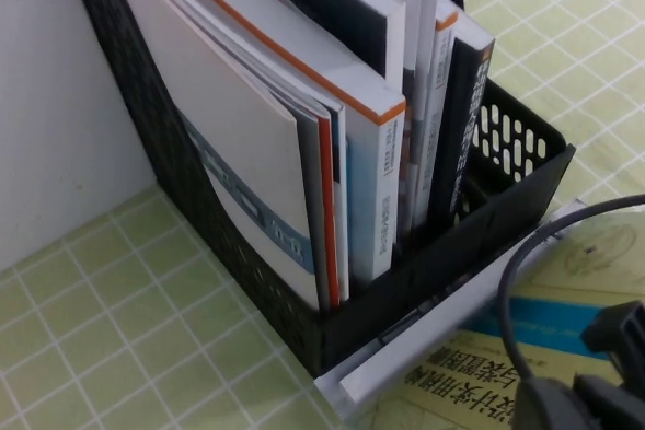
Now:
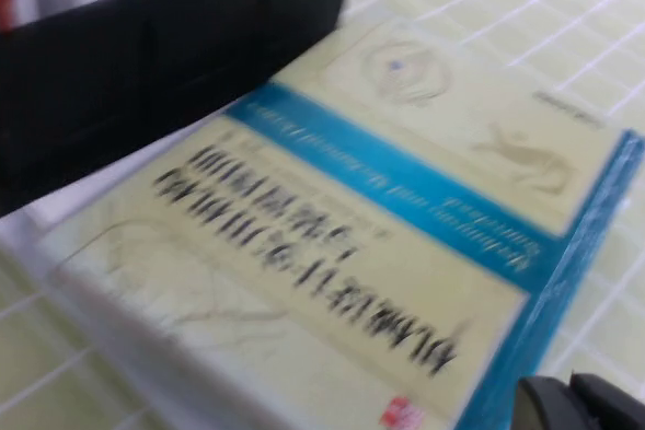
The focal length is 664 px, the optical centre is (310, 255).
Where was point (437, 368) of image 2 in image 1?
out of view
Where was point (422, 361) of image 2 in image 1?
out of view
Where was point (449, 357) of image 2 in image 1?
out of view
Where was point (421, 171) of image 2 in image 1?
hidden
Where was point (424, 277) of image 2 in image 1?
out of view
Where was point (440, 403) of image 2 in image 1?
out of view
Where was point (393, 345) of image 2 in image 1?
out of view
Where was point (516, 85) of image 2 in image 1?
out of view
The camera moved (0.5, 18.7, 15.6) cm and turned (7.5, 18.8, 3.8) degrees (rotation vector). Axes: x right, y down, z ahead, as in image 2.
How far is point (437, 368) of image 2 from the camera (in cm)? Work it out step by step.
In image 1: out of view, so can't triangulate
Depth ~ 26.1 cm
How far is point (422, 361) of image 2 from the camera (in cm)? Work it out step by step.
In image 1: out of view, so can't triangulate
Depth ~ 26.2 cm
